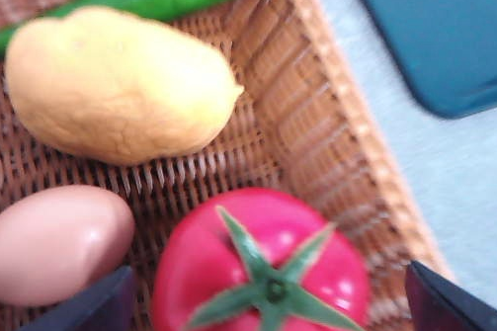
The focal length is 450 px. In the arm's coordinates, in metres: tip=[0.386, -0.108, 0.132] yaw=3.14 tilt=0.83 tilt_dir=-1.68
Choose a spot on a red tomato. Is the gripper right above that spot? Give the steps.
Red tomato: pixel (262, 296)
Going straight down, the gripper lands at: (268, 292)
Offset right in the image ≈ -0.002 m
Offset up in the image ≈ -0.001 m
Image right, in the arm's axes = (cos(yaw), sin(yaw)) = (cos(3.14), sin(3.14)) = (-1.000, 0.002)
Image up, in the arm's axes = (-sin(yaw), cos(yaw)) = (-0.002, -1.000)
Move = offset right × image right + offset up × image up = -0.002 × (-1.000, 0.002) + (-0.001) × (-0.002, -1.000) = (0.002, 0.001) m
New position = tip + move = (0.386, -0.108) + (0.002, 0.001) = (0.388, -0.107) m
Distance to move = √(0.002² + 0.001²) = 0.002 m
Lined up (within 0.02 m)? 0.002 < 0.02, so yes
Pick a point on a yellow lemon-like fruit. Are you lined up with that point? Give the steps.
Yellow lemon-like fruit: pixel (116, 84)
Going straight down, the gripper lands at: (268, 292)
Offset right in the image ≈ -0.060 m
Offset up in the image ≈ 0.081 m
Image right, in the arm's axes = (cos(yaw), sin(yaw)) = (cos(3.14), sin(3.14)) = (-1.000, 0.002)
Image up, in the arm's axes = (-sin(yaw), cos(yaw)) = (-0.002, -1.000)
Move = offset right × image right + offset up × image up = -0.060 × (-1.000, 0.002) + 0.081 × (-0.002, -1.000) = (0.060, -0.081) m
New position = tip + move = (0.386, -0.108) + (0.060, -0.081) = (0.446, -0.189) m
Distance to move = √(0.060² + (-0.081)²) = 0.101 m
Lined up (within 0.02 m)? 0.101 ≥ 0.02, so no
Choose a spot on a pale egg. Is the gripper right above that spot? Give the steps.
Pale egg: pixel (48, 243)
Going straight down, the gripper lands at: (268, 292)
Offset right in the image ≈ -0.080 m
Offset up in the image ≈ 0.023 m
Image right, in the arm's axes = (cos(yaw), sin(yaw)) = (cos(3.14), sin(3.14)) = (-1.000, 0.002)
Image up, in the arm's axes = (-sin(yaw), cos(yaw)) = (-0.002, -1.000)
Move = offset right × image right + offset up × image up = -0.080 × (-1.000, 0.002) + 0.023 × (-0.002, -1.000) = (0.080, -0.023) m
New position = tip + move = (0.386, -0.108) + (0.080, -0.023) = (0.466, -0.131) m
Distance to move = √(0.080² + (-0.023)²) = 0.083 m
Lined up (within 0.02 m)? 0.083 ≥ 0.02, so no
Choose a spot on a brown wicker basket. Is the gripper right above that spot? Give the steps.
Brown wicker basket: pixel (328, 119)
Going straight down, the gripper lands at: (268, 292)
Offset right in the image ≈ 0.030 m
Offset up in the image ≈ 0.081 m
Image right, in the arm's axes = (cos(yaw), sin(yaw)) = (cos(3.14), sin(3.14)) = (-1.000, 0.002)
Image up, in the arm's axes = (-sin(yaw), cos(yaw)) = (-0.002, -1.000)
Move = offset right × image right + offset up × image up = 0.030 × (-1.000, 0.002) + 0.081 × (-0.002, -1.000) = (-0.030, -0.081) m
New position = tip + move = (0.386, -0.108) + (-0.030, -0.081) = (0.356, -0.189) m
Distance to move = √((-0.030)² + (-0.081)²) = 0.086 m
Lined up (within 0.02 m)? 0.086 ≥ 0.02, so no
